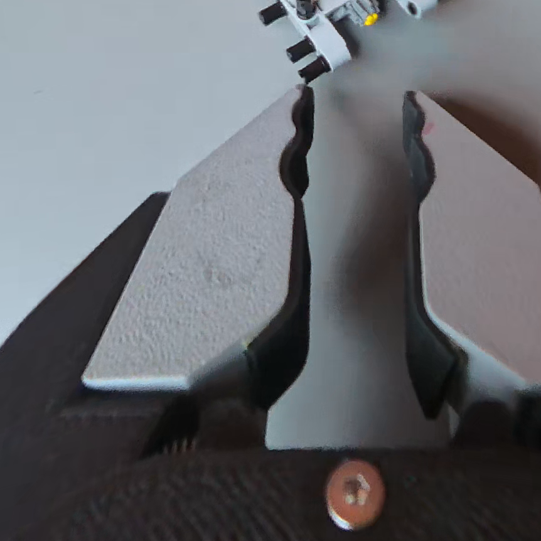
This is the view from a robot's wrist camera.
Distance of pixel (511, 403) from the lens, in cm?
Roughly 6.5 centimetres.
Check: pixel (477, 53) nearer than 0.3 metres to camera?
yes
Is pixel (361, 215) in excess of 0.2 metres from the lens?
no
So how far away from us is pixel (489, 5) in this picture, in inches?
5.8 inches from the camera.
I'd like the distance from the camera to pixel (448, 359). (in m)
It's roughly 0.071 metres from the lens.
